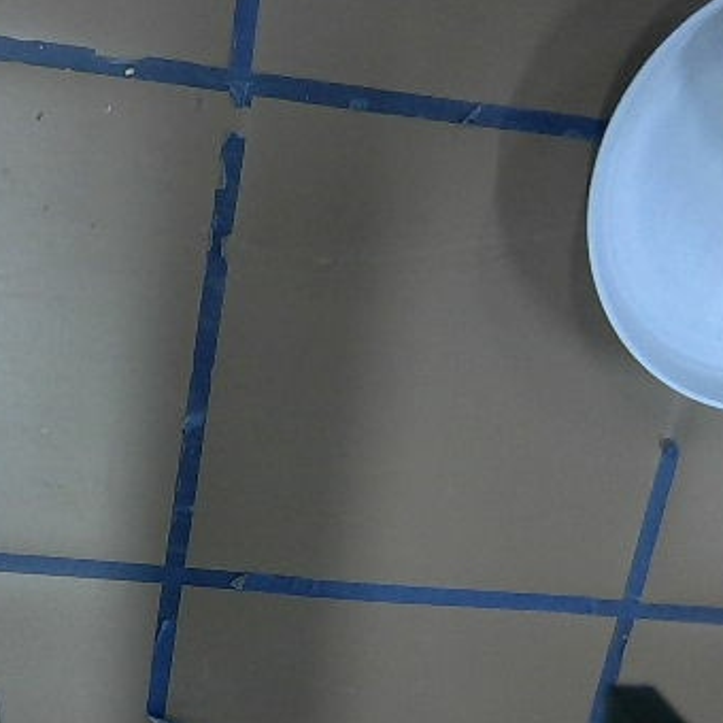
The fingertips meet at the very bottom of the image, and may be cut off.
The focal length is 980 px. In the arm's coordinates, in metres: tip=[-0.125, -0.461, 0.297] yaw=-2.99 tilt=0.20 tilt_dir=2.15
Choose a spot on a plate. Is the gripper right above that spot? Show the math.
Plate: pixel (702, 290)
Spot straight below the gripper: (188, 299)
Offset right in the picture ≈ 0.244 m
Offset up in the picture ≈ -0.002 m
Picture right, in the arm's axes = (cos(yaw), sin(yaw)) = (cos(-2.99), sin(-2.99)) = (-0.989, -0.151)
Picture up, in the arm's axes = (-sin(yaw), cos(yaw)) = (0.151, -0.989)
Move = offset right · picture right + offset up · picture up = 0.244 · (-0.989, -0.151) + (-0.002) · (0.151, -0.989) = (-0.242, -0.035) m
Target = tip + move = (-0.125, -0.461) + (-0.242, -0.035) = (-0.367, -0.496) m
Length of the move = √((-0.242)² + (-0.035)²) = 0.245 m
Lined up (within 0.02 m)? 0.245 ≥ 0.02, so no
